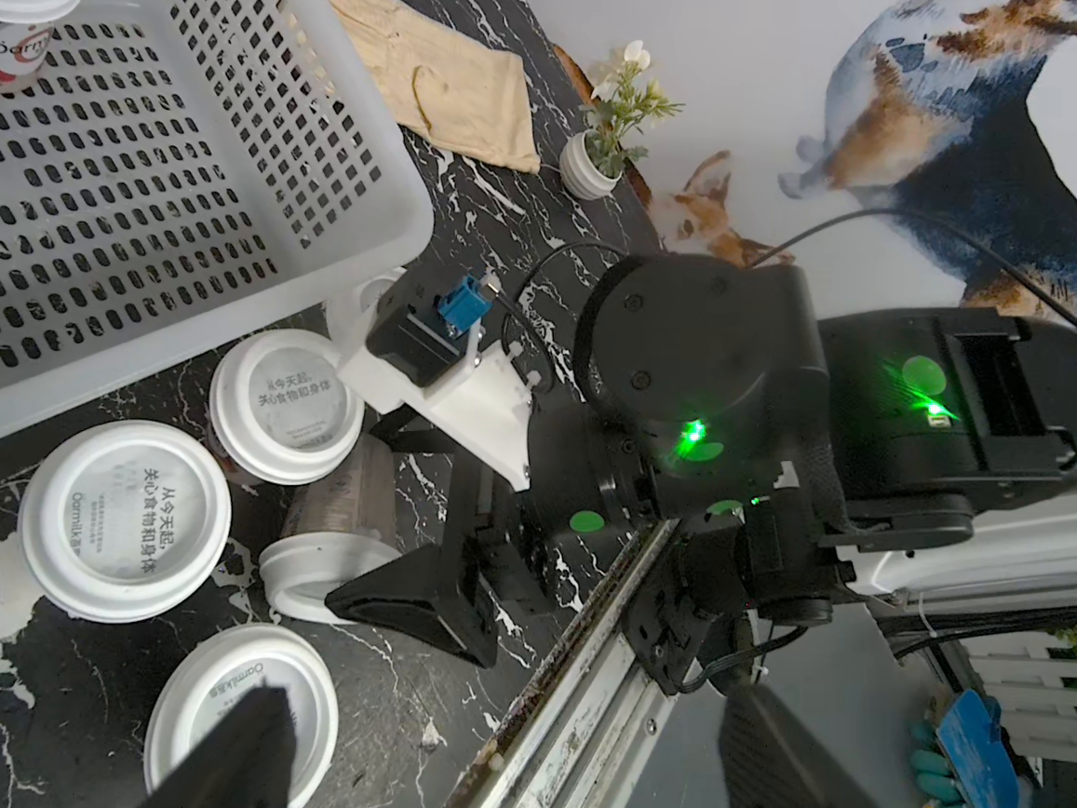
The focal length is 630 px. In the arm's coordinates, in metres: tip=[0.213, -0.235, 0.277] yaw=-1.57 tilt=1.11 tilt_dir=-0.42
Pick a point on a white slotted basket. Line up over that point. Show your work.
White slotted basket: pixel (316, 139)
Going straight down, the gripper lands at: (177, 721)
Offset right in the picture: about 0.011 m
Offset up in the picture: about 0.283 m
Picture right, in the arm's axes = (cos(yaw), sin(yaw)) = (cos(-1.57), sin(-1.57)) = (0.001, -1.000)
Picture up, in the arm's axes = (-sin(yaw), cos(yaw)) = (1.000, 0.001)
Move = offset right * picture right + offset up * picture up = 0.011 * (0.001, -1.000) + 0.283 * (1.000, 0.001) = (0.283, -0.011) m
New position = tip + move = (0.213, -0.235) + (0.283, -0.011) = (0.496, -0.246) m
Length of the move = sqrt(0.283^2 + (-0.011)^2) = 0.283 m
Lined up before the move (within 0.02 m)? 0.283 >= 0.02, so no
